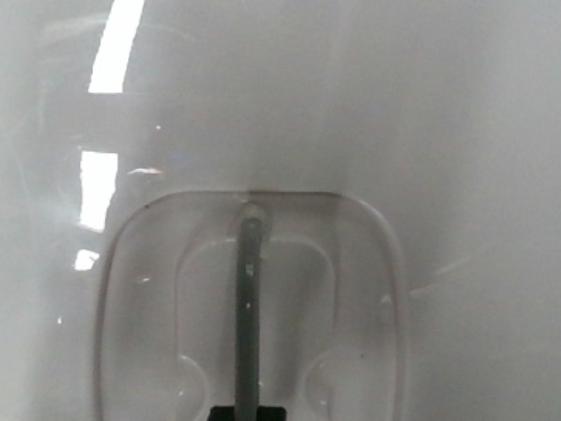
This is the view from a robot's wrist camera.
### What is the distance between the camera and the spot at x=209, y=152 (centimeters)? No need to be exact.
19

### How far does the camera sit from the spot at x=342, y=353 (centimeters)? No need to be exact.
20

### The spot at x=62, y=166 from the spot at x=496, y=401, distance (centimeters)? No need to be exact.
16

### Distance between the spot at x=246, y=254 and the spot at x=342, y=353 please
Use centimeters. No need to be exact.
5

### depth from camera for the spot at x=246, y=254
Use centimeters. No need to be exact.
18

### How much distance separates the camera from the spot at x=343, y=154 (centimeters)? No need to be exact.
19

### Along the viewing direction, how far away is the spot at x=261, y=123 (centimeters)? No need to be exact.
19

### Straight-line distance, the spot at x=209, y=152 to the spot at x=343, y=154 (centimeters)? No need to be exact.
4

